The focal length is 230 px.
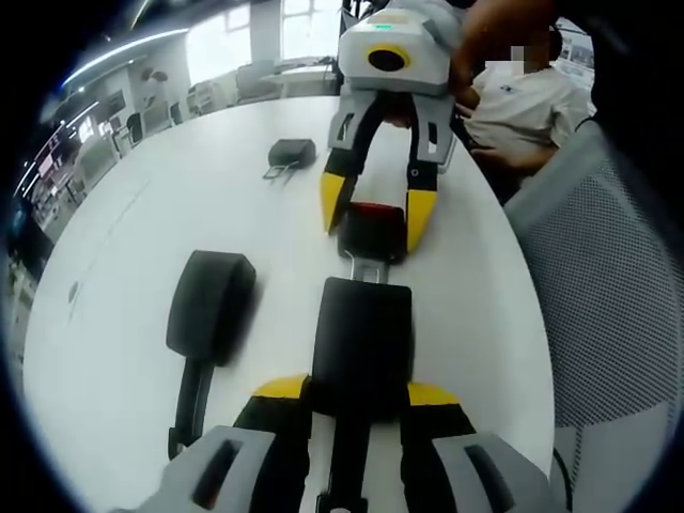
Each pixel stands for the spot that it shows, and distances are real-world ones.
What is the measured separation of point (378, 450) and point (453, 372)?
0.224 feet

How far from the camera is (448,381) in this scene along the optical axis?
0.125 metres

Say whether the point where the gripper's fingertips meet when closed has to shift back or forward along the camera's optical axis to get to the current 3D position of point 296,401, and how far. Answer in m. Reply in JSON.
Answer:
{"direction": "back", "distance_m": 0.032}

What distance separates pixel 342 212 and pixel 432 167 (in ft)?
0.270

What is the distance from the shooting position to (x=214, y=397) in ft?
0.368

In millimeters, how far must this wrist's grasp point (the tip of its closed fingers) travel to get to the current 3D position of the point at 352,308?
42

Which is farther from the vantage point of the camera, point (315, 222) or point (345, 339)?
point (315, 222)

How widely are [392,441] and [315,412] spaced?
1.91 inches

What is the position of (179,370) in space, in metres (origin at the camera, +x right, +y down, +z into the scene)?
(-0.123, 0.067, 0.118)

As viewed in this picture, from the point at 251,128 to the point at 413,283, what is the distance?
0.431 m

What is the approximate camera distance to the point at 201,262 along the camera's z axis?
0.134m

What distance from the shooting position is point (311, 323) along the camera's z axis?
0.145m

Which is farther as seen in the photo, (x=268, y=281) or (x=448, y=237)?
(x=448, y=237)

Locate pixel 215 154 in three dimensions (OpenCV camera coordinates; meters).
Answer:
(-0.228, -0.206, 0.291)

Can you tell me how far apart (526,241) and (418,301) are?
0.175 metres

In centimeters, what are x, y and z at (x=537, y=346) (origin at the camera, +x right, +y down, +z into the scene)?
(15.3, 5.8, 13.4)

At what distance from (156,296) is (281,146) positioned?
0.217 metres

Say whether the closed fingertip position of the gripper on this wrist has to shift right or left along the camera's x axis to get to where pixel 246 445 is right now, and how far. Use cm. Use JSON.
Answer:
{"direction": "left", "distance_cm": 3.7}

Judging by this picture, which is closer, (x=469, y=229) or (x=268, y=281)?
(x=268, y=281)

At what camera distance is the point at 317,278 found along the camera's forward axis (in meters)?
0.165

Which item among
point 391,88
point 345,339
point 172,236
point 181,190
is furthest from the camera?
point 181,190

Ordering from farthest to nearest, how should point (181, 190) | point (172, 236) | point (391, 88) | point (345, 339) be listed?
point (181, 190), point (172, 236), point (391, 88), point (345, 339)

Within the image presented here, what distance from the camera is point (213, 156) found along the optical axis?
28.7 cm

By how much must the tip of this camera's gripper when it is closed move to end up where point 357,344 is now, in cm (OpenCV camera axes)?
(-0.1, -2.6, -1.2)

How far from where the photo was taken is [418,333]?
0.143m

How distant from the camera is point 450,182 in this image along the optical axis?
9.80 inches

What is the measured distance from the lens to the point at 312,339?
139 millimetres
